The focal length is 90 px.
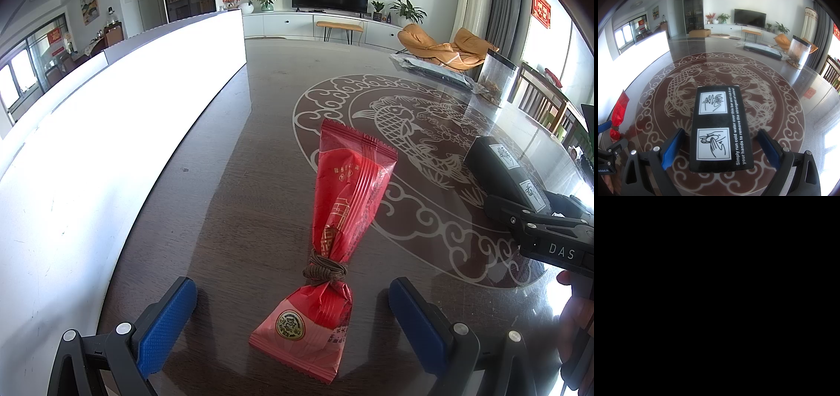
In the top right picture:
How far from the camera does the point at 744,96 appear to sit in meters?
0.158

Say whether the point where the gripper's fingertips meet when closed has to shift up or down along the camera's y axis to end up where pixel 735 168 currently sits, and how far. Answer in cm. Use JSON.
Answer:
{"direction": "down", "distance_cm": 2.0}

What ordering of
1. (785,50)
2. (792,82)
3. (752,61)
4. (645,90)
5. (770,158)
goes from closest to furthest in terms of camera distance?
(770,158) → (645,90) → (792,82) → (752,61) → (785,50)

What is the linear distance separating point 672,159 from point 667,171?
4.1cm

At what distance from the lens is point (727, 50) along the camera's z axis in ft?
0.934

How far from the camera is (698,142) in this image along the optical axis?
3.13 inches

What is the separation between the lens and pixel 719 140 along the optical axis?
3.17 inches

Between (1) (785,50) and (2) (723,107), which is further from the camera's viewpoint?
(1) (785,50)

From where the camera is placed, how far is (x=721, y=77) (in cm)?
18.9

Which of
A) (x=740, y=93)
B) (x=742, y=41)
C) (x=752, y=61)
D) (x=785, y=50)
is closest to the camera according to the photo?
(x=740, y=93)

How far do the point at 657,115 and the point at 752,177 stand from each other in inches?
6.75

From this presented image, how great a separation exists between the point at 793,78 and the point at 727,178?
0.292 metres

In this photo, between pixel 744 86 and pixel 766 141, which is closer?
pixel 766 141

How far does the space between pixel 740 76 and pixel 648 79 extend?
0.816ft

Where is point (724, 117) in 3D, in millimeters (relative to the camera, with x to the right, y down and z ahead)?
(4, 14, 95)

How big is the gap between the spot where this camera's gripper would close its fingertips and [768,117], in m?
0.076

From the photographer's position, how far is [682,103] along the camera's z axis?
148 mm

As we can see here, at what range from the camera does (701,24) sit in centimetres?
222.4

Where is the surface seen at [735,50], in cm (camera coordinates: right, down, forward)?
(5.1, -18.5, 28.5)

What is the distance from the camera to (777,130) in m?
0.119

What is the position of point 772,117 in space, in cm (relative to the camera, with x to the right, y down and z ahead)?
(8.4, 2.2, 13.3)

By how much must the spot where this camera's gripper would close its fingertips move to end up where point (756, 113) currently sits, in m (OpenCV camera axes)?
(0.056, -0.021, 0.009)

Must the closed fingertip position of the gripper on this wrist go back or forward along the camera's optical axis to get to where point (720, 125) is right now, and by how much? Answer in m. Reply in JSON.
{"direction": "back", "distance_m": 0.039}

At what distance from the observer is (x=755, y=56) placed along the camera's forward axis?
0.265 metres

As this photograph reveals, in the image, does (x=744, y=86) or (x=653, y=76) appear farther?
(x=653, y=76)

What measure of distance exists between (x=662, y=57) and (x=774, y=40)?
8.901 feet

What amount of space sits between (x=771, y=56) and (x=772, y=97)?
22.6cm
